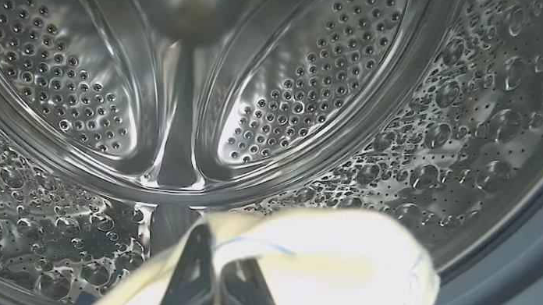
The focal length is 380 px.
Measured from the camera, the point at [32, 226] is 32 cm away.
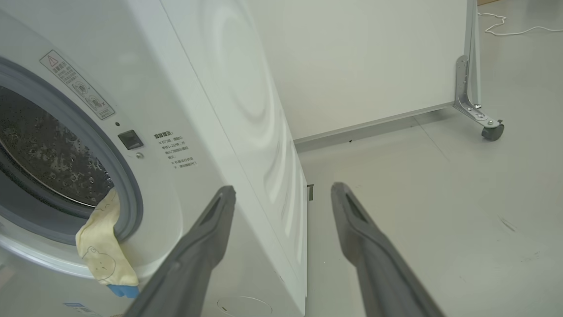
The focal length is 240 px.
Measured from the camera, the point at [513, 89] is 85 cm away.
